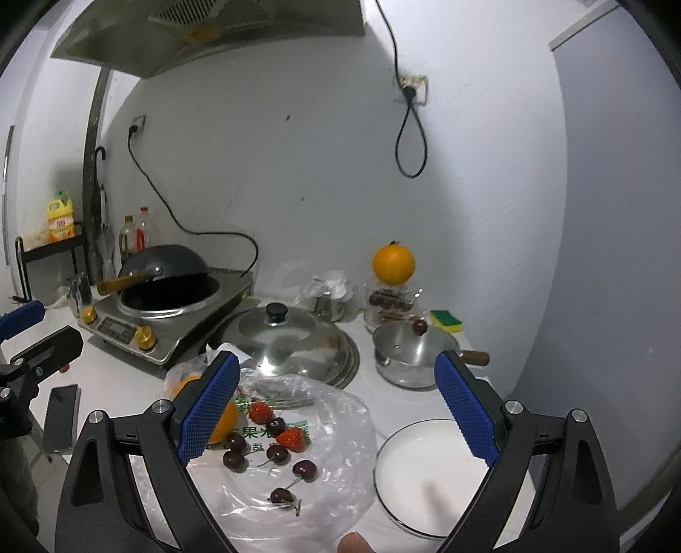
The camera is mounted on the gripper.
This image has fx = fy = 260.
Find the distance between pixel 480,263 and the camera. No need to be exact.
approximately 66 centimetres
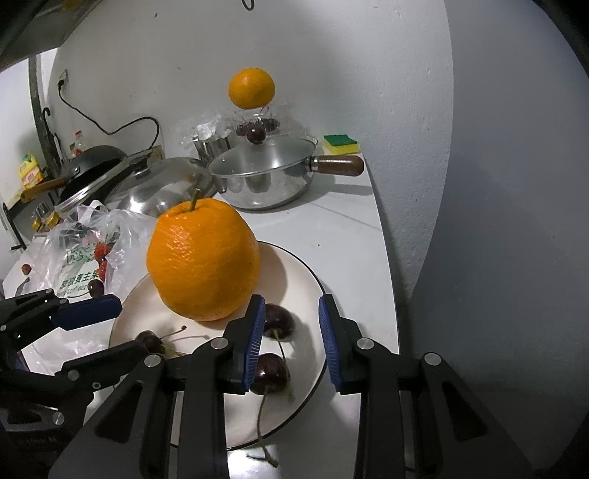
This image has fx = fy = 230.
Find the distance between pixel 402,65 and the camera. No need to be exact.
approximately 37 centimetres
